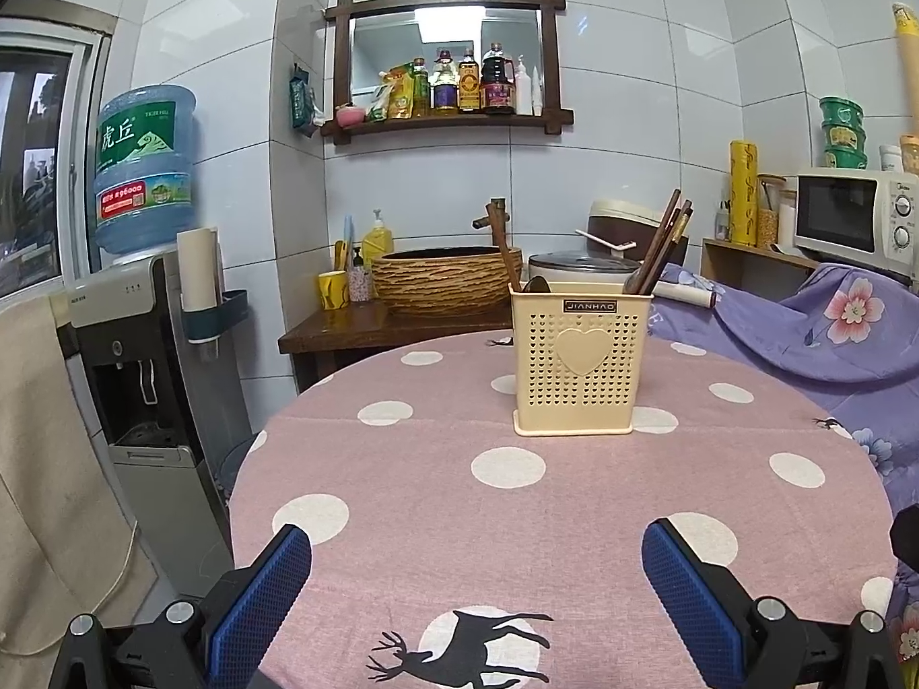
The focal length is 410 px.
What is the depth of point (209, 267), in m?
0.666
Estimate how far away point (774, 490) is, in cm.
32.2
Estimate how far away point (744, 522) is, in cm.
29.0
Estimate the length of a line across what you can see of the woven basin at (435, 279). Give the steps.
True size ≈ 31.9 cm
Edges: (374, 283), (508, 279)
Size in pixels = √((508 − 374)² + (283 − 279)²) = 134 px
